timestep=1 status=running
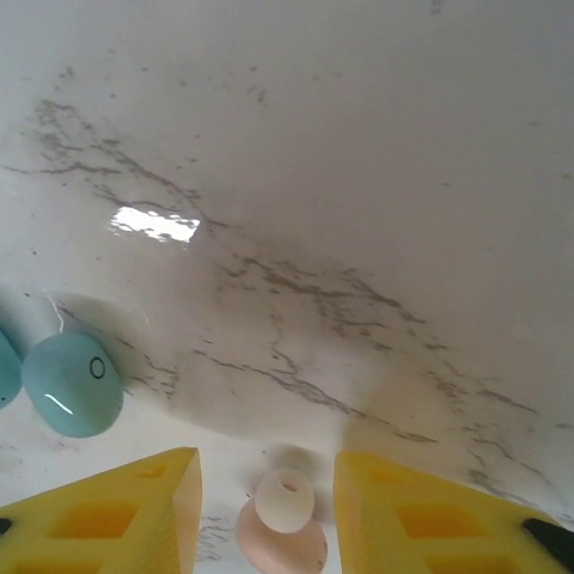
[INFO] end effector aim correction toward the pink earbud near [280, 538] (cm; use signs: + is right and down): 0.2, 2.0
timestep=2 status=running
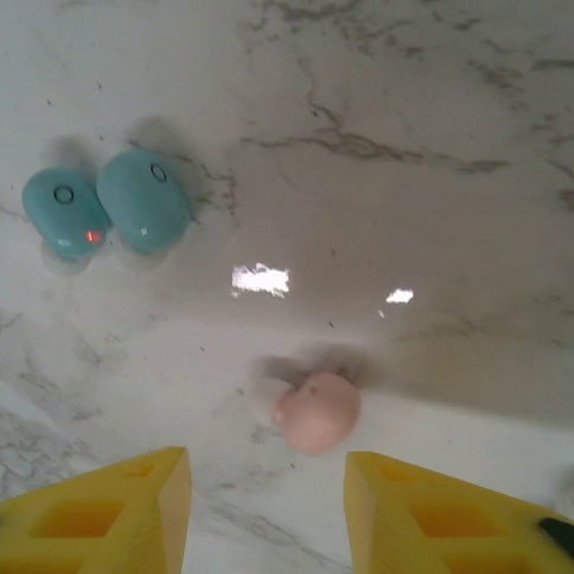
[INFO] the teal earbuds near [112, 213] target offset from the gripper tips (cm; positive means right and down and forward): -3.3, -4.5, 2.4
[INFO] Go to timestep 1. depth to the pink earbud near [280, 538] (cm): 10.0
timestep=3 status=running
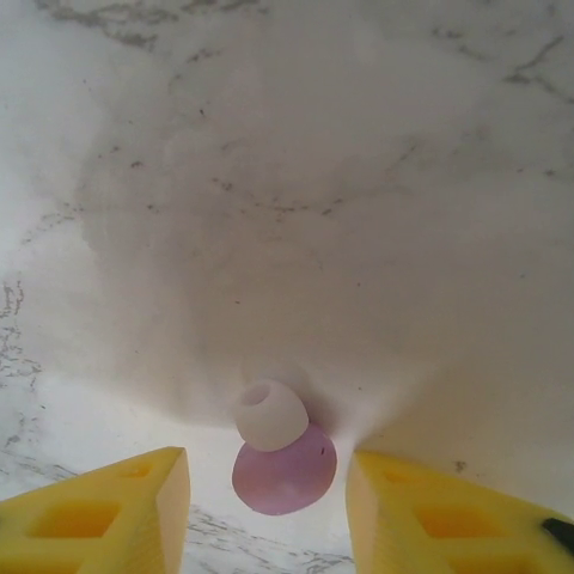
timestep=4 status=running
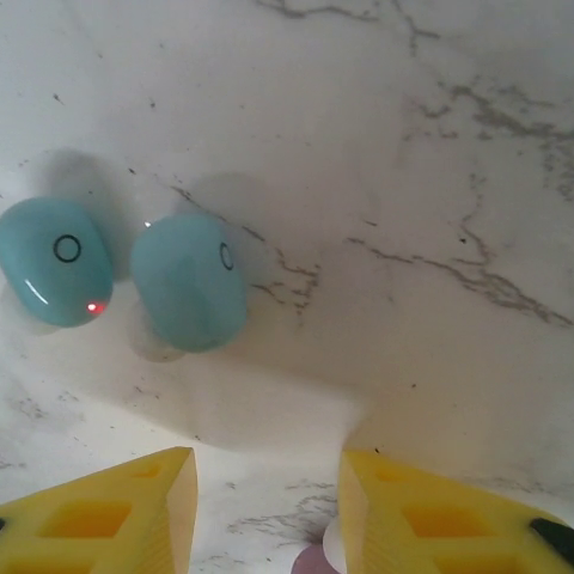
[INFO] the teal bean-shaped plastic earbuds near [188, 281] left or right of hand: left
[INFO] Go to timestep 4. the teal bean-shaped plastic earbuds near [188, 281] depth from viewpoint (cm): 6.4
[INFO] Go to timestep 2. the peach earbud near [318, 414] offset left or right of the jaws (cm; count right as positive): 1.0
